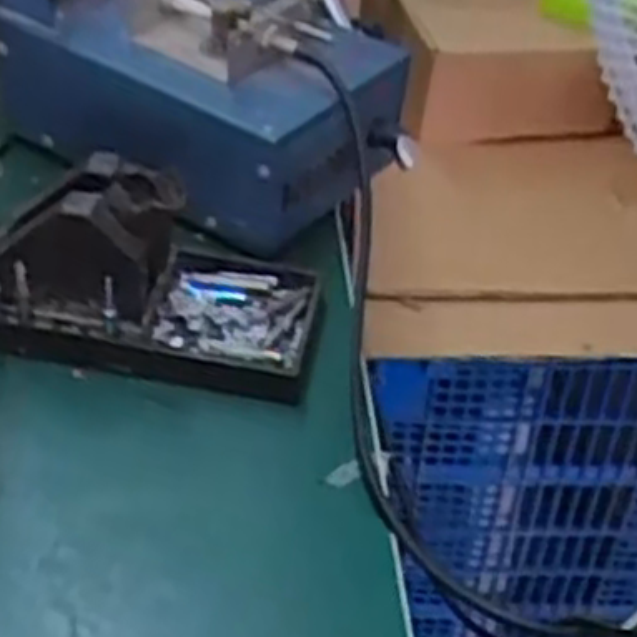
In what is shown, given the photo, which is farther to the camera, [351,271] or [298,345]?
[351,271]

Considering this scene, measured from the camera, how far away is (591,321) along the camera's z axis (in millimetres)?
849

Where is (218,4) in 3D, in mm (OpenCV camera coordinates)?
(-48, -149, 590)

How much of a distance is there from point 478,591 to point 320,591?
0.733 meters

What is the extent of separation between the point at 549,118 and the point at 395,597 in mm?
667

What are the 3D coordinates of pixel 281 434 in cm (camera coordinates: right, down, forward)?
(-1.5, 4.8, 49.4)

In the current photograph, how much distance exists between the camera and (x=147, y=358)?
503mm

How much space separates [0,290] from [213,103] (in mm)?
129

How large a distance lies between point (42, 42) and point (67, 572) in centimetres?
28.8

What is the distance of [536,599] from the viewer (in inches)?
43.67

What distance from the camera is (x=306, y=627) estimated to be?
0.426 metres

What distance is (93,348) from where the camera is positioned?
0.505 meters

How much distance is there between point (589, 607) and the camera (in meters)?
1.133

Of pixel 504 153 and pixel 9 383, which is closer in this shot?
pixel 9 383

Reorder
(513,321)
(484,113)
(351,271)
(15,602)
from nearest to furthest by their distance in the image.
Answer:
(15,602) → (351,271) → (513,321) → (484,113)

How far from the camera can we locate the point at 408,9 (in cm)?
109.6

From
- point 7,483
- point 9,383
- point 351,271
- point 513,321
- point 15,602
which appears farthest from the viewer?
point 513,321

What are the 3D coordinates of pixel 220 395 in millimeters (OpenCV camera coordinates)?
(-42, 32, 505)

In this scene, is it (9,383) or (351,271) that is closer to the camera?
(9,383)

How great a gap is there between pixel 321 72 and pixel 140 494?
0.222 metres

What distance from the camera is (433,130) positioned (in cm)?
101.9

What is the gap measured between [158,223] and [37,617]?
0.170 meters

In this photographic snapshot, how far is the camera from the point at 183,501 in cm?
45.7
